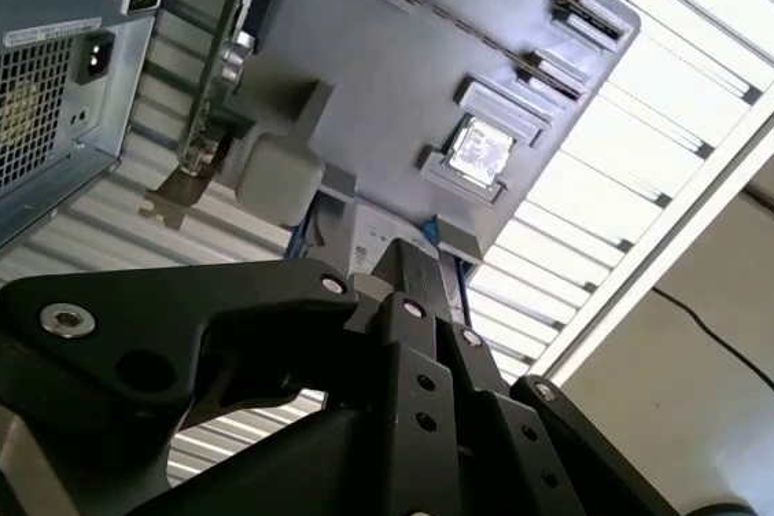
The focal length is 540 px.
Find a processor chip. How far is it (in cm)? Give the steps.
Position in the image: (479, 153)
Opposite edges: (455, 138), (504, 166)
Apparent size = √((504 - 455)² + (166 - 138)²) = 56 px
Physical size ≈ 3.6 cm
Depth = focal length × physical size / apparent size = 540 × 3.6 / 56 = 34.7 cm
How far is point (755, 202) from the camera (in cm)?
58.3
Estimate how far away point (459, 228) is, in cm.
37.0
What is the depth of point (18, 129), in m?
0.245
